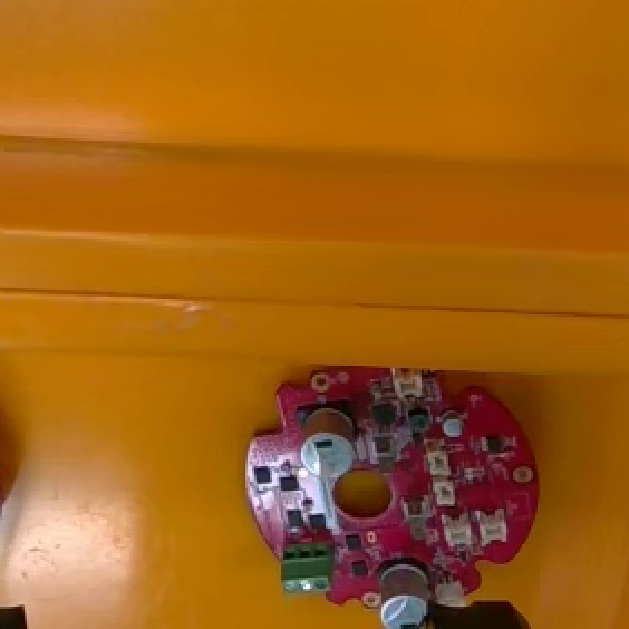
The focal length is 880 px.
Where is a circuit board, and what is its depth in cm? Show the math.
Pixel: (344, 480)
Edges: (248, 487), (538, 487)
Size in the image = 538 - 248 = 290 px
Actual size ≈ 9.1 cm
Distance = focal length · actual size / size in the image = 880 · 9.1 / 290 = 27.6 cm
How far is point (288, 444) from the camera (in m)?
0.28
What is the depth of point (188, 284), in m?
0.20
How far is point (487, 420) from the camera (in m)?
0.27
